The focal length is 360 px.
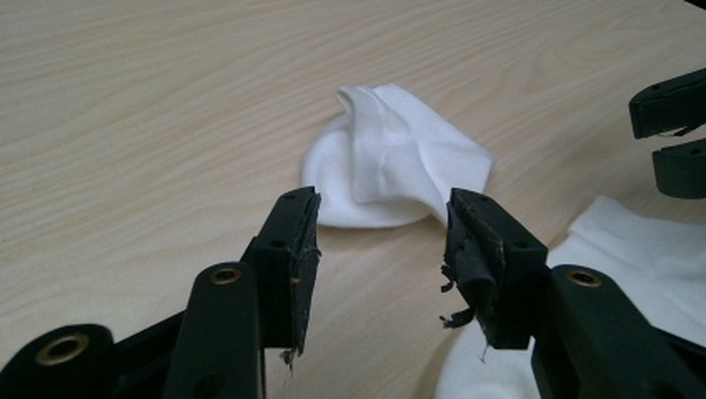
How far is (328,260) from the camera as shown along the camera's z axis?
0.16 m

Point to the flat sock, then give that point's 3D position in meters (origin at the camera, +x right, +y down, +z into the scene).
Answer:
[640, 266], at (0.140, 0.033, 0.175)

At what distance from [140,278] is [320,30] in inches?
8.44

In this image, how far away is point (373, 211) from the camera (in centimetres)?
17.1

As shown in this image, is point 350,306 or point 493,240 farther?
point 350,306

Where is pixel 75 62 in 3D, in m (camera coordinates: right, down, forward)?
(-0.171, -0.085, 0.221)

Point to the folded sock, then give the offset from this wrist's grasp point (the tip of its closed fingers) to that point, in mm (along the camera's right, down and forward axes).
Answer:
(392, 157), offset (9, -28, 58)

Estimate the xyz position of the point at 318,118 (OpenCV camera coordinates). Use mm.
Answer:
(-20, -48, 216)

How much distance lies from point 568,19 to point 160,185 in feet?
1.23

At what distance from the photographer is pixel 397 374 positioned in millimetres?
138

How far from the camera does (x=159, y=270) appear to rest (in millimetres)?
151

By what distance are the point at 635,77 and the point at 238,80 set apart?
304 mm

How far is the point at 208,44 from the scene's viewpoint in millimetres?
247

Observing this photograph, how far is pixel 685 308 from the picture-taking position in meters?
0.17

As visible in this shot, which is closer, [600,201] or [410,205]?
[410,205]

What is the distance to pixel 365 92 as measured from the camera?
19.0cm

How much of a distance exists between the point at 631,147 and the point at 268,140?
231mm

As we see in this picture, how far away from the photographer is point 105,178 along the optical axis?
6.85 inches

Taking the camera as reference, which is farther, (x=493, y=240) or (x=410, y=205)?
(x=410, y=205)
